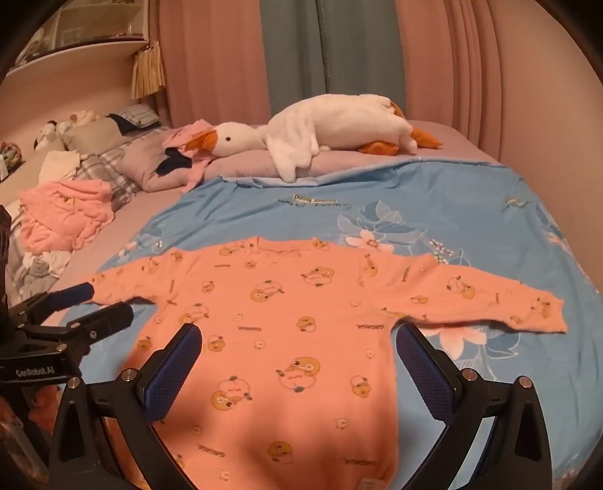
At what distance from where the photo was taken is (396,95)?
102.0cm

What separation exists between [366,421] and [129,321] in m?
0.221

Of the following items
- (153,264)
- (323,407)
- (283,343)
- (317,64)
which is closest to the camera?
(323,407)

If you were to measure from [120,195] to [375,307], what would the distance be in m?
1.051

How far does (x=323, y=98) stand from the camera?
624mm

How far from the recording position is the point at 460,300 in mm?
270

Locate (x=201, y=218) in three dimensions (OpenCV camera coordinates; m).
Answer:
(-0.250, -0.101, 0.539)

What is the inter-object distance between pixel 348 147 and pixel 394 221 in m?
0.374

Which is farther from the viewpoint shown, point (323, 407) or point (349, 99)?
point (349, 99)

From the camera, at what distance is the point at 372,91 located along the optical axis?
102.4cm

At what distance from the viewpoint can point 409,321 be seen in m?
0.262

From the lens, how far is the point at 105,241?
547 millimetres

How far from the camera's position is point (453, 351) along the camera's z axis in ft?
0.725

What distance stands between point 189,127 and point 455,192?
3.303ft

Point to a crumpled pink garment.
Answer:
(64, 215)

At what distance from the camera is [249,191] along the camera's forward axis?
0.647 meters

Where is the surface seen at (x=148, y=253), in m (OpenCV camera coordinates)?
(-0.347, -0.013, 0.448)

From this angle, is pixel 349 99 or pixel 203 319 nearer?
pixel 203 319
